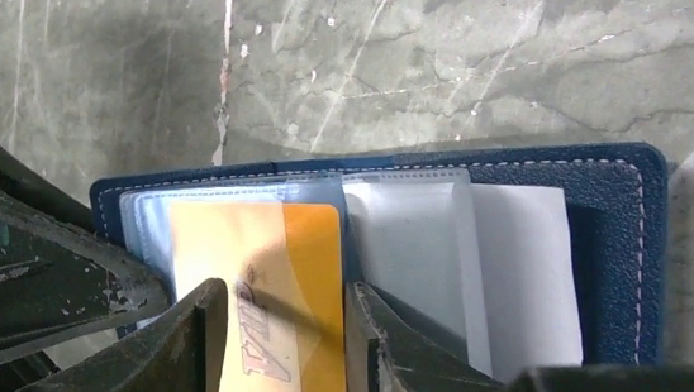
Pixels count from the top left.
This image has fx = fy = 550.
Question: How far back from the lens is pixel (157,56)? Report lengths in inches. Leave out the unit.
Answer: 8.0

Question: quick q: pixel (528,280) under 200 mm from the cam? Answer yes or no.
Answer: Yes.

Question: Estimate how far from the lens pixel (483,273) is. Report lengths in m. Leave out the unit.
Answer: 0.115

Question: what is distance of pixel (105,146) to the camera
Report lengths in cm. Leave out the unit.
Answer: 23.7

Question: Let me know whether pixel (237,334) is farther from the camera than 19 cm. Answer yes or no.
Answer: No.

